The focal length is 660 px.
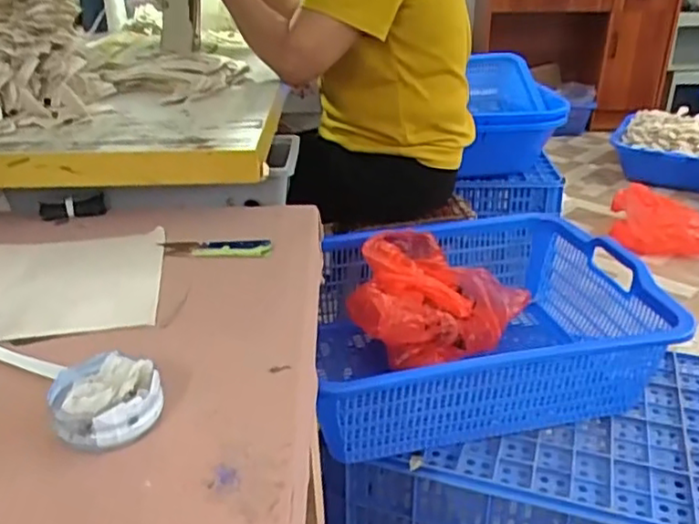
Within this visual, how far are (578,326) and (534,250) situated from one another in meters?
0.152

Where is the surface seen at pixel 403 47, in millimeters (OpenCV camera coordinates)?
(83, -329, 1009)

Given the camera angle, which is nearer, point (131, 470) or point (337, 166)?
point (131, 470)

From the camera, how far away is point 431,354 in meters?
0.968

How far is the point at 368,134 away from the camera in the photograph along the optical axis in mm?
1104

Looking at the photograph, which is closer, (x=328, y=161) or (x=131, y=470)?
(x=131, y=470)

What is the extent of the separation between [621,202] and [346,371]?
1.648m

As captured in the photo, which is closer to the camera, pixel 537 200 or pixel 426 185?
pixel 426 185

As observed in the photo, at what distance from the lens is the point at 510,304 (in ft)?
3.238

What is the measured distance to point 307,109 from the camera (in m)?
2.755

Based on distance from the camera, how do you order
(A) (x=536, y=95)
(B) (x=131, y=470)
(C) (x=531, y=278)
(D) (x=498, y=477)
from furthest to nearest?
(A) (x=536, y=95) → (C) (x=531, y=278) → (D) (x=498, y=477) → (B) (x=131, y=470)

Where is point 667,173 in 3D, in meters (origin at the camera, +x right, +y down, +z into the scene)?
(1.249, -0.346, 2.592)

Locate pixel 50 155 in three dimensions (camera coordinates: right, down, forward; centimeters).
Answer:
(-31.2, -11.1, 68.9)

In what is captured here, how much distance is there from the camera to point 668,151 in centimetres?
255.3

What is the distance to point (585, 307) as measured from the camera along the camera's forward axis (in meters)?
1.066

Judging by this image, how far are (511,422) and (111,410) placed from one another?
0.604 meters

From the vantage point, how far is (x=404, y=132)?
109.5 cm

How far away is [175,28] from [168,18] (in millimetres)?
26

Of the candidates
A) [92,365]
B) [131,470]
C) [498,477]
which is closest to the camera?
[131,470]

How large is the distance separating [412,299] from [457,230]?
8.08 inches

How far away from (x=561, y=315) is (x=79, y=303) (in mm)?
812

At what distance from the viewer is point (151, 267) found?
25.10 inches

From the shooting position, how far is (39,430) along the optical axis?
43.7 cm
